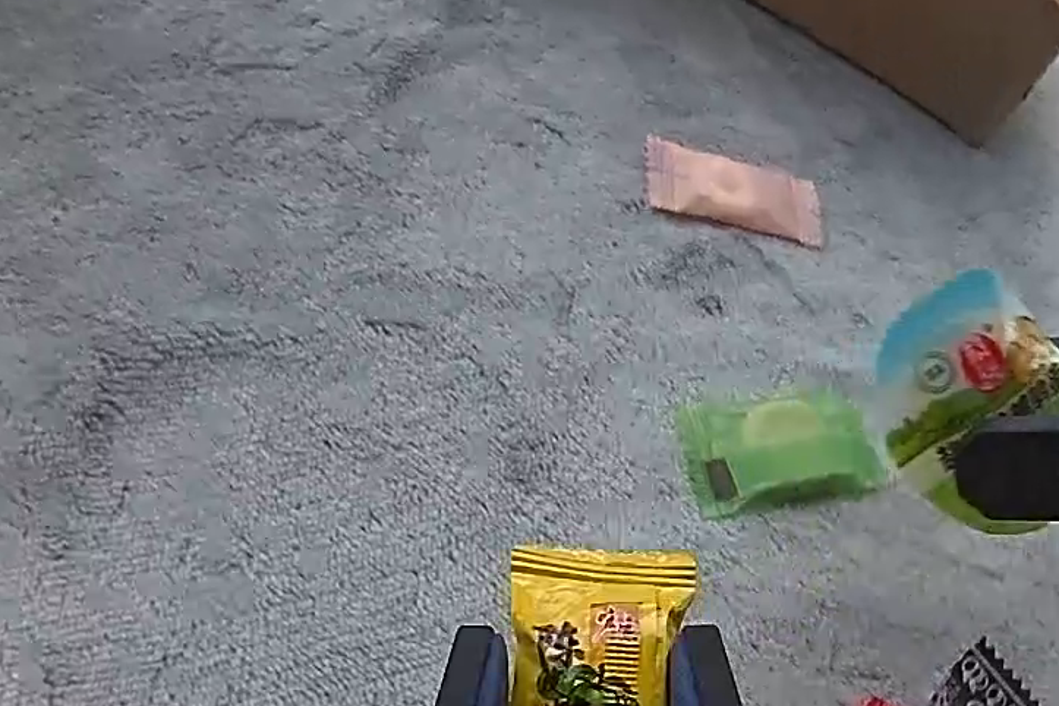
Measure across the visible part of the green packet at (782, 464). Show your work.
Real span: about 2.3 cm
Edge pixels: (772, 396), (789, 503)
Span in the image = sqrt((789 - 772)^2 + (503 - 396)^2) = 108 px
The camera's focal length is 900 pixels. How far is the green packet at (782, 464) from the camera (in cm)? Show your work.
Depth = focal length * real span / span in the image = 900 * 2.3 / 108 = 19.2 cm
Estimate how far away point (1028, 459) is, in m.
0.136
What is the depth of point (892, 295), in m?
0.224
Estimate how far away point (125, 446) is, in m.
0.142
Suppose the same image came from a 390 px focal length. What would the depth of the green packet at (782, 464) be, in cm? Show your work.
Depth = focal length * real span / span in the image = 390 * 2.3 / 108 = 8.3 cm
